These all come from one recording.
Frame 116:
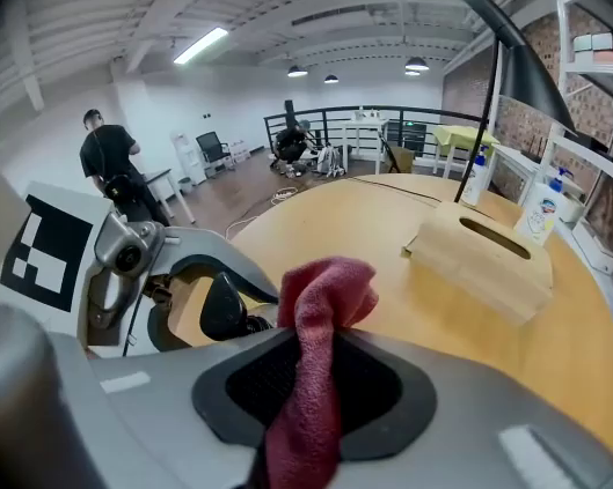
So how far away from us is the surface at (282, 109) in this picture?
Estimated at 413 centimetres.

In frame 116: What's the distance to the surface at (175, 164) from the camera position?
Approximately 312 centimetres.

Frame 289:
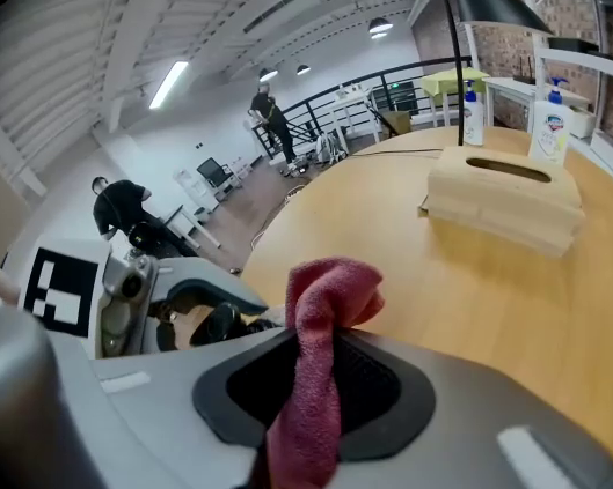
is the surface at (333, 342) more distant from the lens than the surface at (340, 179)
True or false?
false

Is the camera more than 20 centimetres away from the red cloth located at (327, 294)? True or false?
false

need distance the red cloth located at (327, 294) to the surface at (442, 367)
It comes to 7 centimetres.

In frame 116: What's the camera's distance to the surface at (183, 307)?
About 28 centimetres from the camera.

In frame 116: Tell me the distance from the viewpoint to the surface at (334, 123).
I'd say 301 centimetres.

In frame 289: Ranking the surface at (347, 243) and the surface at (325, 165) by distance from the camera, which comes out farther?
The surface at (325, 165) is more distant.

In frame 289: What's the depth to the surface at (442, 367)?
5 centimetres or so.

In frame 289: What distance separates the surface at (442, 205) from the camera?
The camera is 22 centimetres from the surface at (442, 205).

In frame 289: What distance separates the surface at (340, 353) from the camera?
9 centimetres from the camera.

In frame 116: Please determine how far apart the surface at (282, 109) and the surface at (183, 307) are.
My estimate is 547 centimetres.

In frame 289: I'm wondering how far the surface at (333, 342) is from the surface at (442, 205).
I get 26 centimetres.

